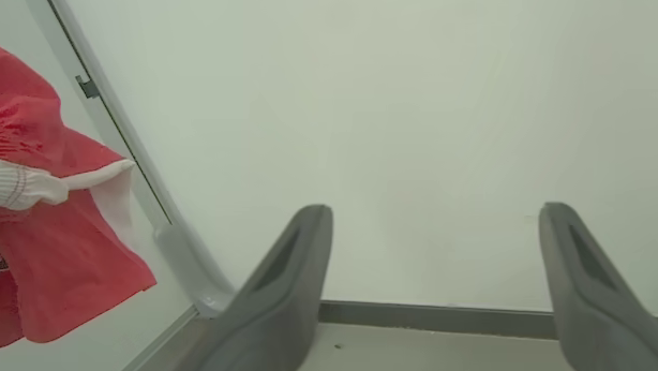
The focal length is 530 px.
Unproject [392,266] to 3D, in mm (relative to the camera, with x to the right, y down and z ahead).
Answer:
(96, 122, 800)

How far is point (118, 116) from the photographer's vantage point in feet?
3.073

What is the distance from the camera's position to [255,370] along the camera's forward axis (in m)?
0.081

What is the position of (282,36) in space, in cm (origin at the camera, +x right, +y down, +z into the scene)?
(-5.4, -18.4, 69.5)

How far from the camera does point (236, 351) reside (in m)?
0.083

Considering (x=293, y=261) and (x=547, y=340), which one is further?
(x=547, y=340)

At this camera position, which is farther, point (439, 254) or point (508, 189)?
point (439, 254)

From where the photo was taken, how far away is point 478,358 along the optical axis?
0.735 m

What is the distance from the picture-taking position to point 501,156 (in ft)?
1.999

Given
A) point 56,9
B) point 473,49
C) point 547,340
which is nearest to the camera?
point 473,49

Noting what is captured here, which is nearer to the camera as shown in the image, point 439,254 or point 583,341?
point 583,341

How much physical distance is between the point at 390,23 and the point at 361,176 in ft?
0.721

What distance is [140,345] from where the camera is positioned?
0.948 m

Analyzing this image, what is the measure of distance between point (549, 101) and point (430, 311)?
15.60 inches

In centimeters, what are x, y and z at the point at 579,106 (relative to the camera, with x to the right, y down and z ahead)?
(26.5, -8.7, 52.9)

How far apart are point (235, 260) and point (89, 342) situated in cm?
24.5

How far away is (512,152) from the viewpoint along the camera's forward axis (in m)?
0.600

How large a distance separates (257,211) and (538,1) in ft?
1.798

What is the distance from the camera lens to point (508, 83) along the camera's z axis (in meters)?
0.561

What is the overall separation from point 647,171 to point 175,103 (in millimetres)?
665

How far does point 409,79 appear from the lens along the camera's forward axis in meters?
0.626

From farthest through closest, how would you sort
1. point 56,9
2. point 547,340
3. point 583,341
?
point 56,9, point 547,340, point 583,341

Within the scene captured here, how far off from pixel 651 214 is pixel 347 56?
1.327 feet
